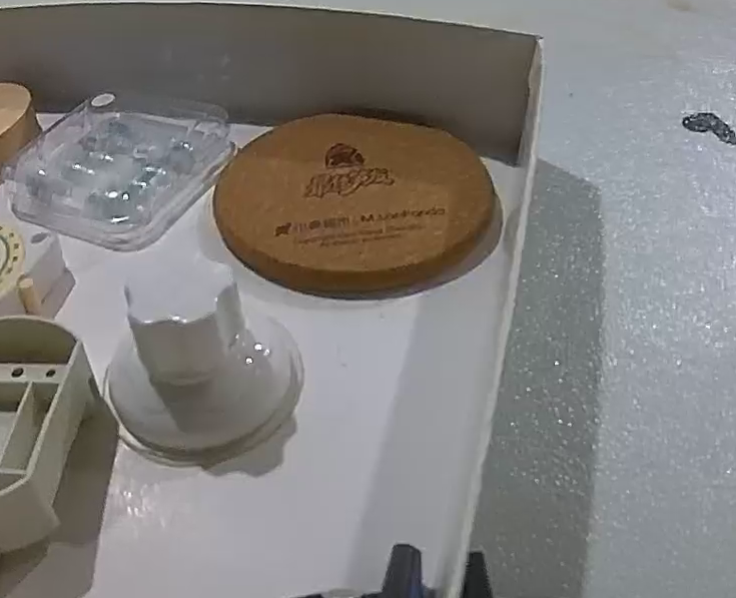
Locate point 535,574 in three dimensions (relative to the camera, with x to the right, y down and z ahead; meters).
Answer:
(0.039, 0.065, 0.164)

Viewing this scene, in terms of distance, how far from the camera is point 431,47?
0.890ft

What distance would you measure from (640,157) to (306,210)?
5.61 inches

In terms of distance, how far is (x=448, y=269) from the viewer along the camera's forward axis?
0.24 metres

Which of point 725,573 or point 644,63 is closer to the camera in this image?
point 725,573

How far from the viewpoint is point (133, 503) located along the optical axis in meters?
0.18

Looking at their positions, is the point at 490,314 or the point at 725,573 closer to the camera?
the point at 725,573

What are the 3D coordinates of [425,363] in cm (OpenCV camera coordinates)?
(1.6, 1.8, 21.0)

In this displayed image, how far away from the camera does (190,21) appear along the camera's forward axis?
0.29 meters

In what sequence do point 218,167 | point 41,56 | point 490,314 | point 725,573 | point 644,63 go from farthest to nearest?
point 644,63 → point 41,56 → point 218,167 → point 490,314 → point 725,573

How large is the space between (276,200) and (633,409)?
13.4cm

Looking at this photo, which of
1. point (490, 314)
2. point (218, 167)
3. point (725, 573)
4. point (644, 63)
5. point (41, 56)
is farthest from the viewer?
point (644, 63)

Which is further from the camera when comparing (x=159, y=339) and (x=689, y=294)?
(x=689, y=294)

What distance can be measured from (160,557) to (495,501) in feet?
0.28

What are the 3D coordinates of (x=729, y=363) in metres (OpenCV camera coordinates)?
(0.112, 0.018, 0.212)

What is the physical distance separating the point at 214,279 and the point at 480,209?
10.1 cm

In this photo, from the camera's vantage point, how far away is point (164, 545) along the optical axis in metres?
0.17

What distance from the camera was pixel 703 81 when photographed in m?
0.35

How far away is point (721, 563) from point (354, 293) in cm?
13.2

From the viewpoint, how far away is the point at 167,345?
177 mm

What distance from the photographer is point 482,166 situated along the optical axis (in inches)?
10.37

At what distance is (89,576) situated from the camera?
163mm

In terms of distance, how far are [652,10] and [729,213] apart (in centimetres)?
20.9
